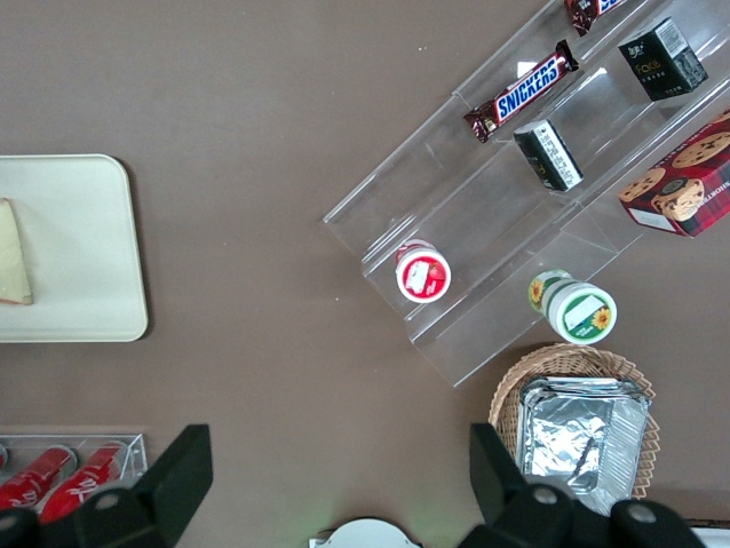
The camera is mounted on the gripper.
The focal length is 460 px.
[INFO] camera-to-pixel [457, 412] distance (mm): 679
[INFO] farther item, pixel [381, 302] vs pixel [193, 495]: pixel [381, 302]
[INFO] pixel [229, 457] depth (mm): 708
